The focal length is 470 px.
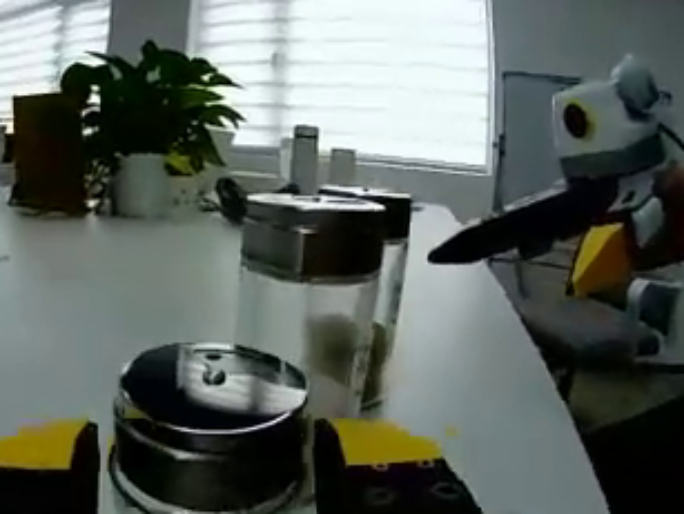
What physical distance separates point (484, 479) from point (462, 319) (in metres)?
0.258

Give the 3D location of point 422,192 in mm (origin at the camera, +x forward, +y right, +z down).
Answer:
(2335, 413, -315)

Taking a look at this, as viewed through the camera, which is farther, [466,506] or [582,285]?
[582,285]

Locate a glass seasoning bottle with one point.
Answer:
[210, 428]

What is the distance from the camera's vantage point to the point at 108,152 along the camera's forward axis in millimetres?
805

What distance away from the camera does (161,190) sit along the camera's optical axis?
848mm

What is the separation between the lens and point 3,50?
110.93 inches

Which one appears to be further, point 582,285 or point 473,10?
point 473,10

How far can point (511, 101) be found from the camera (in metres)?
1.914

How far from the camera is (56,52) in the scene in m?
2.710

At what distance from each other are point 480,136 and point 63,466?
2.407 m

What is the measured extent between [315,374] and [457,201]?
7.364ft

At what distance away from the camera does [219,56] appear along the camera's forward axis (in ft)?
8.047

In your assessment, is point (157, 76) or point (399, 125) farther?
point (399, 125)

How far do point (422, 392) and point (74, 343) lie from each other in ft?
0.775

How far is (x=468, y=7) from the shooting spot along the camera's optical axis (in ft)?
7.013

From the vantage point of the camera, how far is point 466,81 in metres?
2.222

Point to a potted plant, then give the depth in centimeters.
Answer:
(145, 125), 81.9 centimeters

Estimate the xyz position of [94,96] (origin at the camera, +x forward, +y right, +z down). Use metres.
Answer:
(0.826, -0.499, -0.334)
